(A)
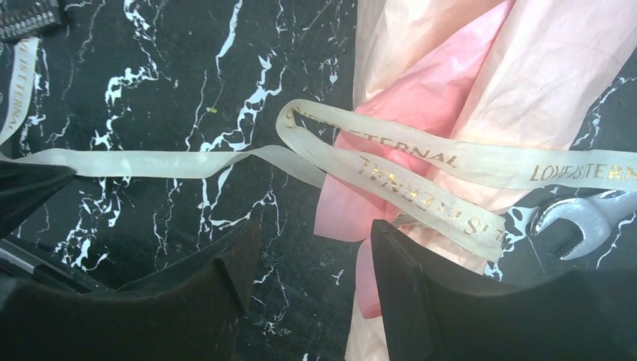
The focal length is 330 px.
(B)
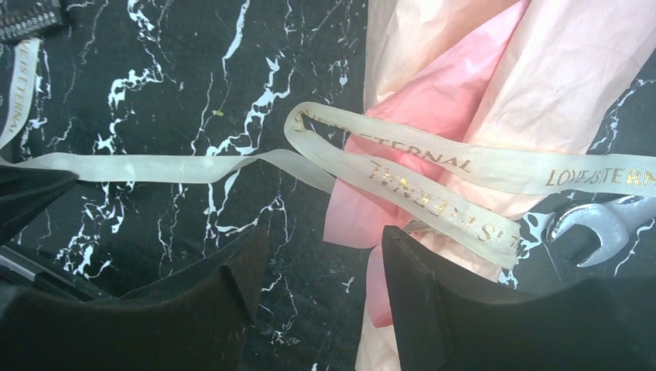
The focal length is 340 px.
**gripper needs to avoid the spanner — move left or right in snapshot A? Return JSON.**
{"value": "left"}

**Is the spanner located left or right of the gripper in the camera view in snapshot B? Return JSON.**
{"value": "right"}

